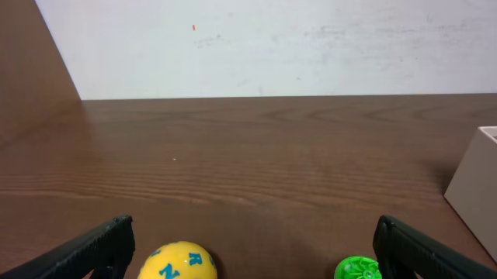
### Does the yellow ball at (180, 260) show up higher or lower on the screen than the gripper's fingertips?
lower

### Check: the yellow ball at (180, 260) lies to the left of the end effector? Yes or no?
yes

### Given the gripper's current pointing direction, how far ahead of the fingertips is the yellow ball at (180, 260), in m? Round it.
0.06 m

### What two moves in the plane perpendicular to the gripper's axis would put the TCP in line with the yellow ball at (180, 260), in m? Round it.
0.05 m left / 0.10 m down

